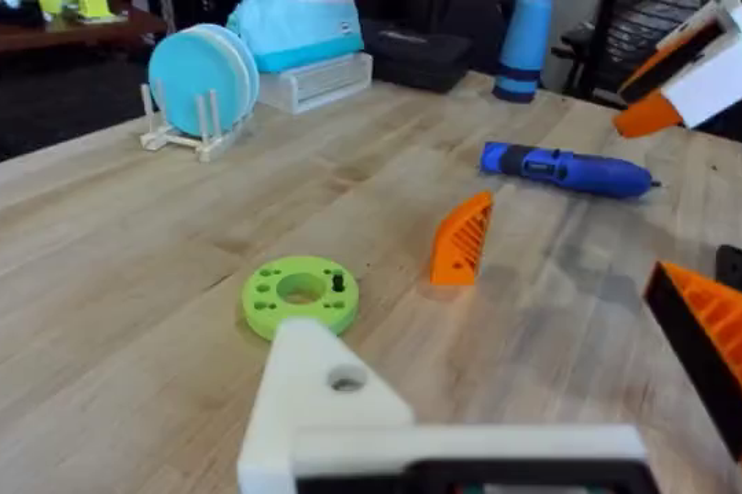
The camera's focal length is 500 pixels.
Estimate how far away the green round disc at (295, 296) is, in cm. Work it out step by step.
Physical span: about 8.8 cm
Edges: (242, 301), (358, 292)
Apparent span = sqrt((358 - 242)^2 + (301 - 292)^2) = 116 px
Depth = focal length * physical span / apparent span = 500 * 8.8 / 116 = 37.9 cm
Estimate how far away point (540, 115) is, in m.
0.83
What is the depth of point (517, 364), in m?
0.38
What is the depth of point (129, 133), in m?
0.61
